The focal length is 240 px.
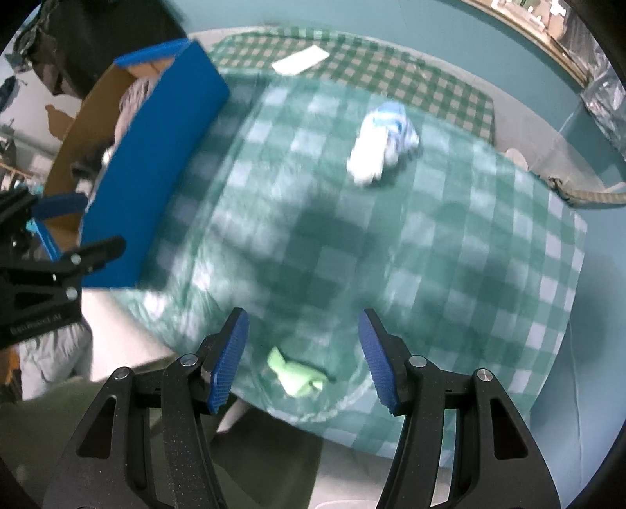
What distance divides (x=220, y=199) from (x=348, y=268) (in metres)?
0.157

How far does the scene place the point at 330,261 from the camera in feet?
0.753

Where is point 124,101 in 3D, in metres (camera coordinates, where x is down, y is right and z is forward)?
(-0.230, -0.273, 0.236)

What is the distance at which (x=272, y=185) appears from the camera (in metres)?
0.248

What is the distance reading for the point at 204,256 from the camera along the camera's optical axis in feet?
0.822

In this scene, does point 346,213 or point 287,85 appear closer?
point 346,213

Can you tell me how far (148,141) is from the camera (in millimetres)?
195

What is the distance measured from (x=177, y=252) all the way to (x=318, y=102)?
0.247m

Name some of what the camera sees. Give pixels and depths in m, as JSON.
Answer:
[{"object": "blue-edged cardboard box", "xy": [157, 157], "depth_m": 0.218}, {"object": "white card", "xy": [301, 63], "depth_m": 0.645}]

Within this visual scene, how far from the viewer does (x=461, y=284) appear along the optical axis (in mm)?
205

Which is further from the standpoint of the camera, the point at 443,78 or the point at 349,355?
the point at 443,78

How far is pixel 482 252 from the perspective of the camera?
20.4cm

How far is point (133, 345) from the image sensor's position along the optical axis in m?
0.541

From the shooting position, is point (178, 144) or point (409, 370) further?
point (178, 144)

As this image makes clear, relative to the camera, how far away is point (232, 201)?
25.3 cm

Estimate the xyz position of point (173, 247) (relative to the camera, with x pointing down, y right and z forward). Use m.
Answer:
(-0.007, -0.154, 0.259)

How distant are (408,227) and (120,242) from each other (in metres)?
0.247

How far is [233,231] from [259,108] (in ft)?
0.535
